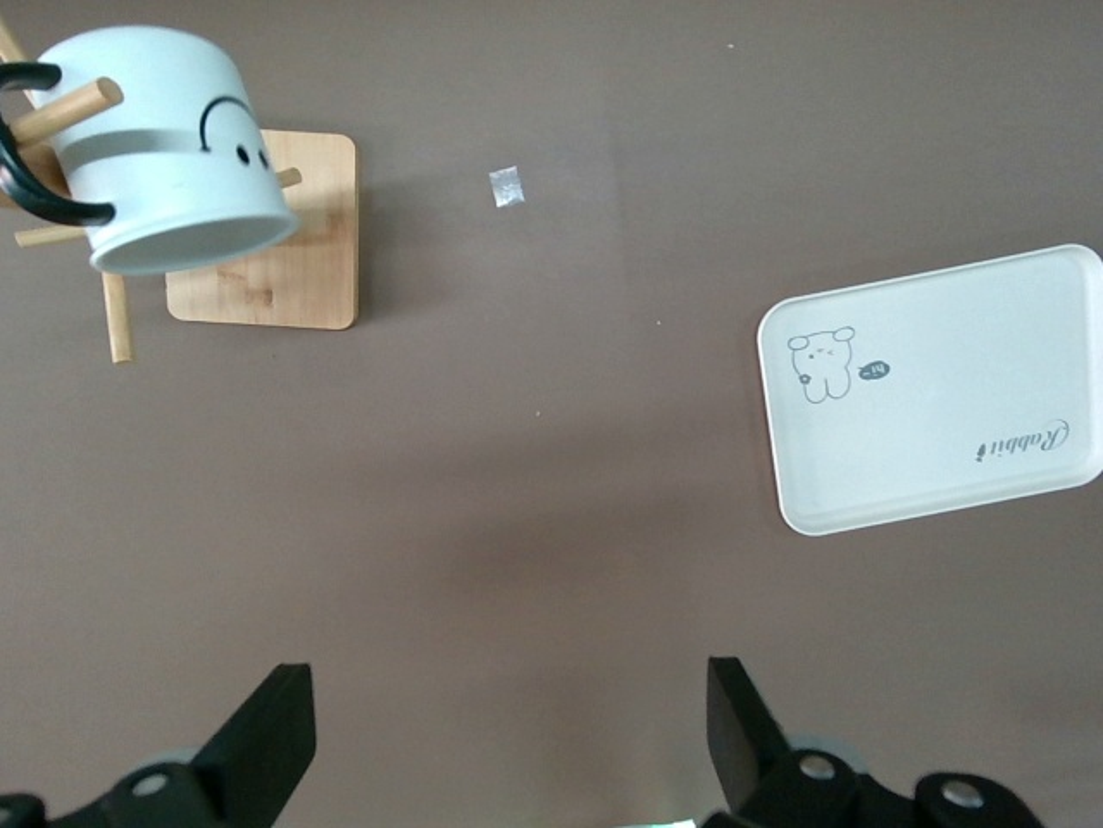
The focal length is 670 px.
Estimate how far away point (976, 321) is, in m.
0.58
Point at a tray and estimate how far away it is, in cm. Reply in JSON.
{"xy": [933, 392], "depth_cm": 59.6}
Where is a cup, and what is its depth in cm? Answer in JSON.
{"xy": [169, 176], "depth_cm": 28.5}
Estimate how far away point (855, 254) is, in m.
0.57
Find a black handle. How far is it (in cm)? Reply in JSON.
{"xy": [21, 185], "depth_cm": 25.8}
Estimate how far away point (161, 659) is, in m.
0.65
